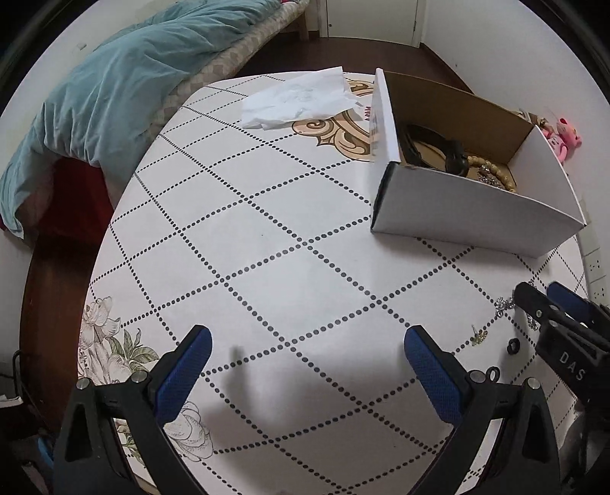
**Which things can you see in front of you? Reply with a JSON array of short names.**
["table", "open box", "black wristwatch", "beaded jewellery", "small jewellery pieces", "white tissue", "bed", "blue-green bedding", "pink toy", "door", "wall sockets", "gripper fingers"]

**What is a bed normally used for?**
A bed is normally used for sleeping or resting.

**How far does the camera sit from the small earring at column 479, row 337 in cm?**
approx. 12.6 cm

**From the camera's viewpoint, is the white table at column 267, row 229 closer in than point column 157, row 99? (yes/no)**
yes

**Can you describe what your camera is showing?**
A gripper is held over a white table with a dotted diamond pattern, where an open box of accessories, a white tissue and some small jewellery pieces lie, with a bed in the background.

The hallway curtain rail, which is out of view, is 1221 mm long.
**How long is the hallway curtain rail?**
The hallway curtain rail is 1221 mm long.

